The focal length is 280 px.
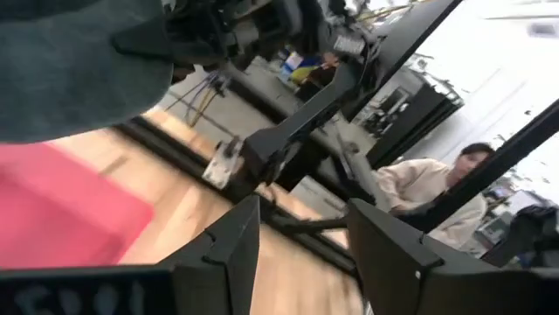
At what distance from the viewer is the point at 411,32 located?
2.428 ft

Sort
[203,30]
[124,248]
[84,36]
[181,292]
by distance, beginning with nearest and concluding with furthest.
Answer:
1. [181,292]
2. [84,36]
3. [203,30]
4. [124,248]

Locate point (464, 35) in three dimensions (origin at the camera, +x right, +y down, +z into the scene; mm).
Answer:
(2184, -1494, 3352)

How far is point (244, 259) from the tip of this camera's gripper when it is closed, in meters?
0.040

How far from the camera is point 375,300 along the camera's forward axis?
83 millimetres

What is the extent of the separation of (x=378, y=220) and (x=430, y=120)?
357.9cm

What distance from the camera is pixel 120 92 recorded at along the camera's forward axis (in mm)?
196

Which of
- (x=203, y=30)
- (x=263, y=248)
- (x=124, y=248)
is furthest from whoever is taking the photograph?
(x=263, y=248)

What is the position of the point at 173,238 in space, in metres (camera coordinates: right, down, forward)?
(-0.169, 0.121, 0.437)

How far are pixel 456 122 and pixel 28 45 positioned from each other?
3.805m

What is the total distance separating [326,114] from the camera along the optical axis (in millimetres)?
575

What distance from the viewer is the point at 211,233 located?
74 millimetres

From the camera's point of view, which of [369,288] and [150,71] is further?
[150,71]

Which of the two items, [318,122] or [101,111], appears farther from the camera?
[318,122]

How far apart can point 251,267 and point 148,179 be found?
0.466m

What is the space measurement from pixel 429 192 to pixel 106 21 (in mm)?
1827

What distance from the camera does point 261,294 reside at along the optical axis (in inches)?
18.34

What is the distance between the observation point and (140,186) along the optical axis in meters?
0.471

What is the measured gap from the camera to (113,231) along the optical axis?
15.11 inches

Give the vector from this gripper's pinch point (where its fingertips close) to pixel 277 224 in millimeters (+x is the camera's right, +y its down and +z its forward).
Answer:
(-20, 120, 508)

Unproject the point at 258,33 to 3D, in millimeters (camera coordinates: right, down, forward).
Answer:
(-19, -102, 228)

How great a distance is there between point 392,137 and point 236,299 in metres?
3.552

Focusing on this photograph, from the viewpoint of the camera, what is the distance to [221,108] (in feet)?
2.960

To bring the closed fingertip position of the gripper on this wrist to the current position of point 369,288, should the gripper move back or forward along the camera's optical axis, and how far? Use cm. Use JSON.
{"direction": "back", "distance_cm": 2.4}

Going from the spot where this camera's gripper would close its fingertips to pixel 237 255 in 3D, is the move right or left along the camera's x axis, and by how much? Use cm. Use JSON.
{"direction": "left", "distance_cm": 2.1}

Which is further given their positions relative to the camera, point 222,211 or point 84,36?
point 222,211

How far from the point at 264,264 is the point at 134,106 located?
1.319ft
